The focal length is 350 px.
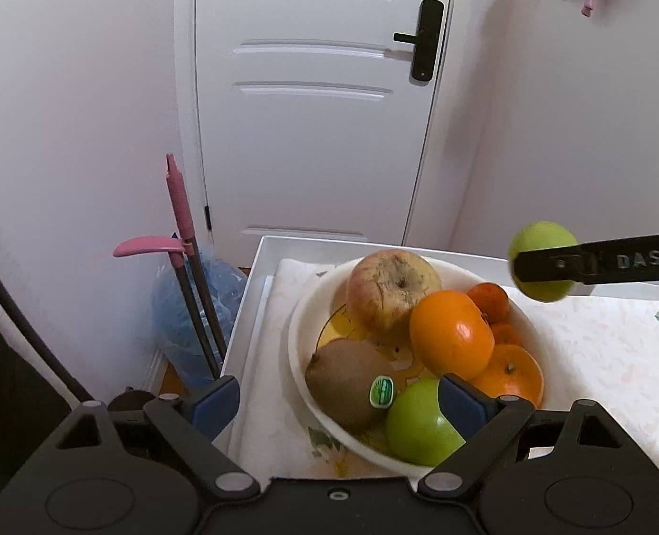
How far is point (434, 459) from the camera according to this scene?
17.3 cm

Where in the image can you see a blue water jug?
[183,313]

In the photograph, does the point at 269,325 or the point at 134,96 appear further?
the point at 134,96

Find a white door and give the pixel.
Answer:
(316,113)

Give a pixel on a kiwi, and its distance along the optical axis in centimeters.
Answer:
(349, 384), 19.0 centimeters

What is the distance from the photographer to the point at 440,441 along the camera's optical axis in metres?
0.173

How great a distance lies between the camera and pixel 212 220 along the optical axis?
134.8 centimetres

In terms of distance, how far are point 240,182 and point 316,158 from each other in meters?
0.291

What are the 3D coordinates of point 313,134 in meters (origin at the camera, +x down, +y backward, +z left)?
(-0.444, -1.119, 0.055)

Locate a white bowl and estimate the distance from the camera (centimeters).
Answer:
(297,351), 23.5 centimeters

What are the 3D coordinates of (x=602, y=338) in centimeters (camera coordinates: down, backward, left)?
(7.3, -30.8, -30.9)

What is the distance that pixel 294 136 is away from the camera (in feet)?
3.700

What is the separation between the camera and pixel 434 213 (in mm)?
1296

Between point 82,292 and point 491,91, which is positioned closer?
point 82,292

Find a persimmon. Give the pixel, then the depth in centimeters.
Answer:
[451,334], 19.0 centimeters

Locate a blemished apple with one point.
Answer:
(392,289)

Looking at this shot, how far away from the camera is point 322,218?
133.3 centimetres

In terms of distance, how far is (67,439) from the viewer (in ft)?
0.214

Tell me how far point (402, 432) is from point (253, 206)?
1218 mm

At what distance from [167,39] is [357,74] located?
60.3 cm

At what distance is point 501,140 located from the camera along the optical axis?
939mm

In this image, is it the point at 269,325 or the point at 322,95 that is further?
the point at 322,95

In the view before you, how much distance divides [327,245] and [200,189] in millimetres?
1074
